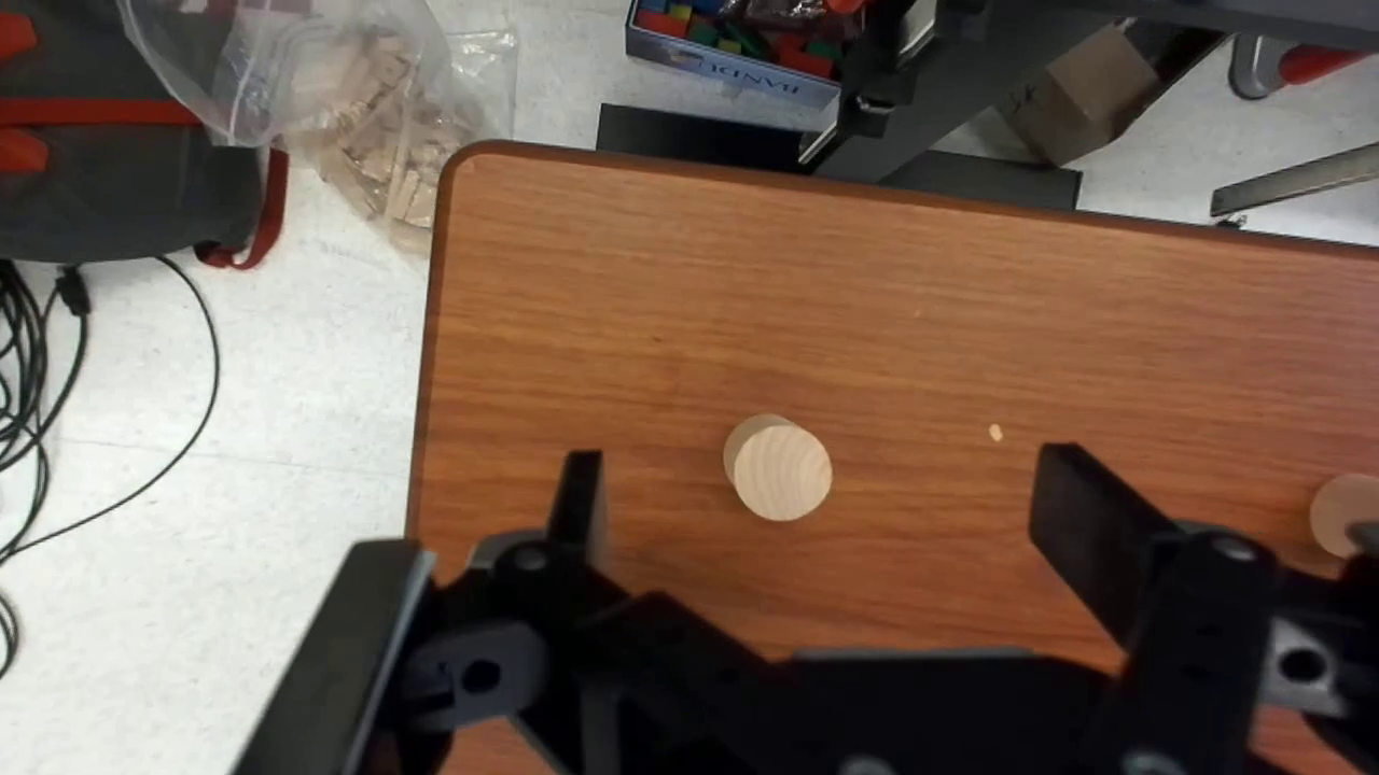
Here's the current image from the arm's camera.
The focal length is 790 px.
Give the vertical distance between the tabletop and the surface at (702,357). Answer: About 0.0 inches.
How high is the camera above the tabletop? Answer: About 10.6 inches.
